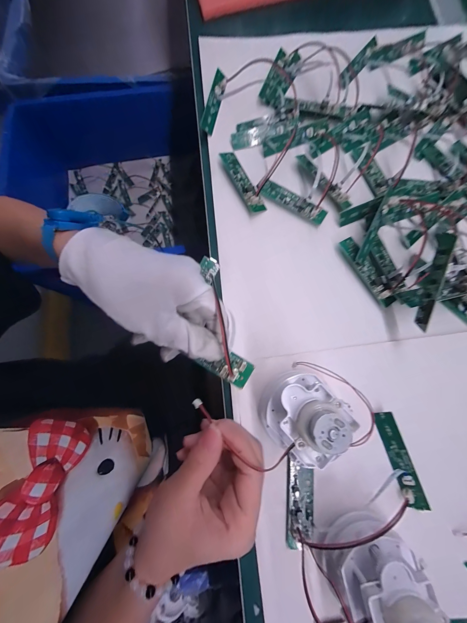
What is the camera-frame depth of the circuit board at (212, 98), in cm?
29.1
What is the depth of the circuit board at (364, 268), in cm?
24.8
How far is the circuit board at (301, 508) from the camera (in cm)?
20.5
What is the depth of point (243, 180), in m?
0.265
